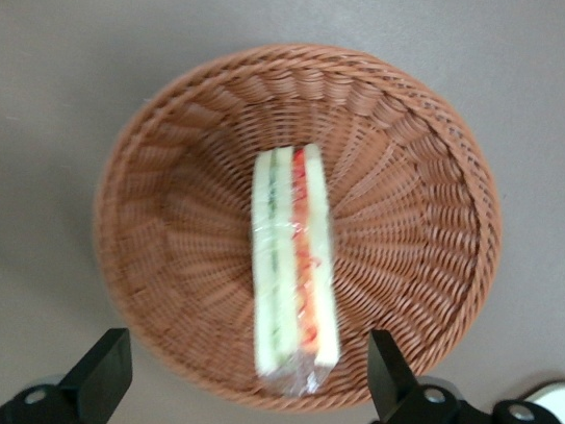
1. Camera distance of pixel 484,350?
387 mm
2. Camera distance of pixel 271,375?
239 mm
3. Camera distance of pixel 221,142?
311 mm
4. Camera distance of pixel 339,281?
349 mm
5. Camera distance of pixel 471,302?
298 mm
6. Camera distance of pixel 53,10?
289 mm
